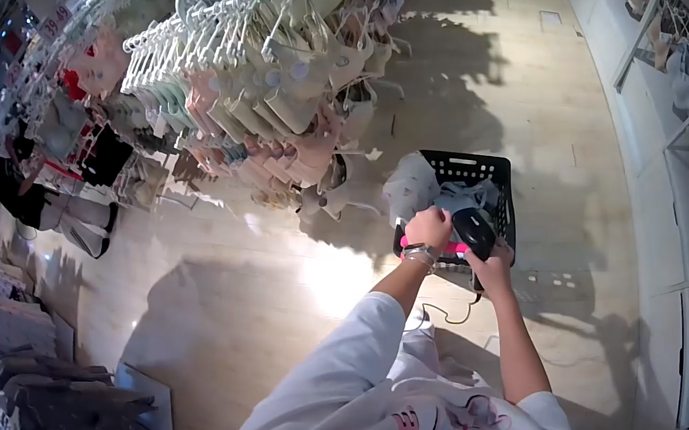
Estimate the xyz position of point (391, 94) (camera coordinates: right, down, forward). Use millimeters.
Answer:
(259, -711, 1838)

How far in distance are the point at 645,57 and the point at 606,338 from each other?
149.0 cm

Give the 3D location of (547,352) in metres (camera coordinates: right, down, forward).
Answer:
(0.914, 0.674, 1.232)

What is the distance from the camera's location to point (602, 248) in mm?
1201

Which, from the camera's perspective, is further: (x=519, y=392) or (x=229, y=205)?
(x=229, y=205)

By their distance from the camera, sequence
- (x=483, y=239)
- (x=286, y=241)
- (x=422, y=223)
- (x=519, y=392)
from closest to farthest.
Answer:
(x=519, y=392) → (x=483, y=239) → (x=422, y=223) → (x=286, y=241)

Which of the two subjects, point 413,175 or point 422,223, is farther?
point 413,175

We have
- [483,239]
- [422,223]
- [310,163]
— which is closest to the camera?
[483,239]

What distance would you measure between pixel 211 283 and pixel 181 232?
411 millimetres

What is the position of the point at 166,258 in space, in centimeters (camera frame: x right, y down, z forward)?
(-116.6, 28.6, 189.0)

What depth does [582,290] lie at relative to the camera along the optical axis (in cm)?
119.6

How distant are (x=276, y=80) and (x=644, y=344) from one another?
5.780 feet

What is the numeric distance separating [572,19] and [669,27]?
1.11 metres

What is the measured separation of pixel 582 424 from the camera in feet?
3.31

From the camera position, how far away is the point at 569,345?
1.18m

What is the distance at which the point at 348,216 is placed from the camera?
165.4 cm

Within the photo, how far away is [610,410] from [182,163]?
290.2 centimetres

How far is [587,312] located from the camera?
45.05 inches

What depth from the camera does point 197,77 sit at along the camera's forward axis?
68.8cm

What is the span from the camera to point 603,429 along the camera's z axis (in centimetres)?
93.7

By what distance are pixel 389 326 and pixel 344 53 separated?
0.92m

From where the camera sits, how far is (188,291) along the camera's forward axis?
180.8cm

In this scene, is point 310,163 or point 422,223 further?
point 310,163
